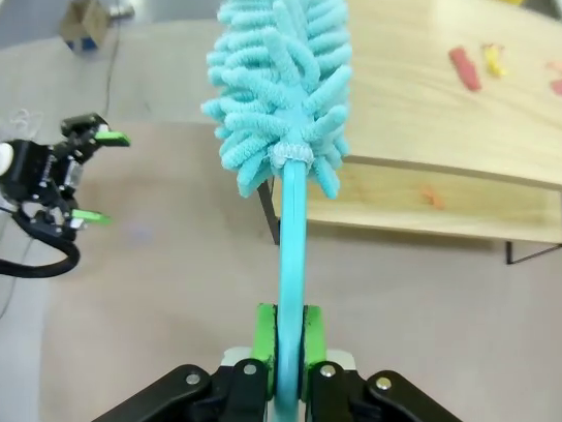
In terms of distance from the camera, does the spot at pixel (88, 413) exceed the teal fluffy duster near (284, 74)? Answer yes or no.
Yes.
How far do you reckon the top board near (435, 94) is from the teal fluffy duster near (284, 74), in inches?
Approx. 5.9 inches.
The top board near (435, 94) is how far from the camera, in inches?
Approx. 9.9 inches.
distance from the spot at pixel (262, 277) to the spot at pixel (88, 413), in inches?
Approx. 16.2 inches.
depth from camera for the spot at pixel (262, 277)
(Unit: inches)
Approx. 22.4 inches.
Need to know the nearer one: the spot at pixel (288, 299) or the spot at pixel (93, 225).
The spot at pixel (288, 299).
